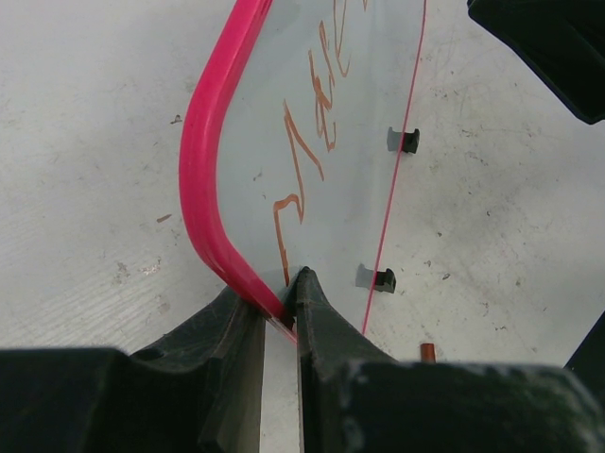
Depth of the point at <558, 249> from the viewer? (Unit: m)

0.488

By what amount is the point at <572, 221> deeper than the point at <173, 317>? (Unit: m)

0.203

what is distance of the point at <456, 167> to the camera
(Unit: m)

0.466

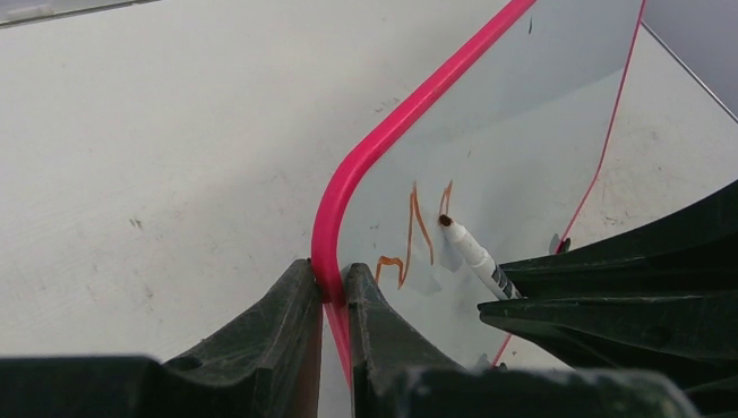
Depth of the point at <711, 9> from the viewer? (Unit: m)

0.777

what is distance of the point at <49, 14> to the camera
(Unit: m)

0.451

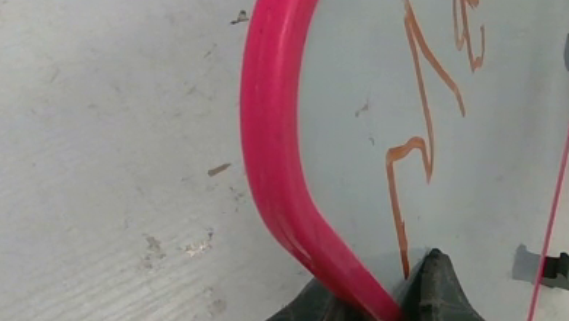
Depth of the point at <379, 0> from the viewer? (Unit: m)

0.103

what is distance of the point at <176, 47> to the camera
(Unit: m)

0.365

